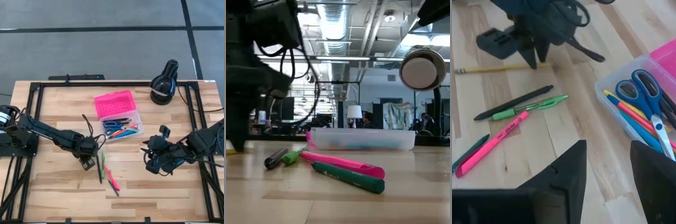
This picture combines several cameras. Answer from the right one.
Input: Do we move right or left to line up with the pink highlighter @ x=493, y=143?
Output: Left
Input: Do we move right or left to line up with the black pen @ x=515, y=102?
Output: Left
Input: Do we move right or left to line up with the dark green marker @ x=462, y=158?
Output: Left
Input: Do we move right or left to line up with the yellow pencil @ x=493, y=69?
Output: Left
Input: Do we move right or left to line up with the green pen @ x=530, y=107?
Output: Left
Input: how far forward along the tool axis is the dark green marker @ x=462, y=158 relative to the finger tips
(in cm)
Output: Approx. 16.2 centimeters
